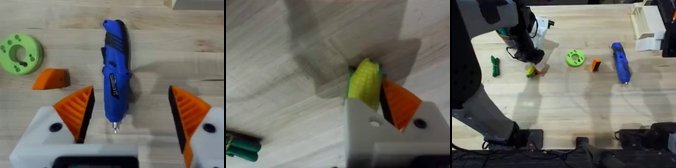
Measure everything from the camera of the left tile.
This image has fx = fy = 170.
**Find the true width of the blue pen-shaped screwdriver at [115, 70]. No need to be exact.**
I'd estimate 55 mm.

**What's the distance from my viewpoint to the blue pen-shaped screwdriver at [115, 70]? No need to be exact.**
327 mm, roughly.

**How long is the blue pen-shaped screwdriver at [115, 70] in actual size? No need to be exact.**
close to 219 mm

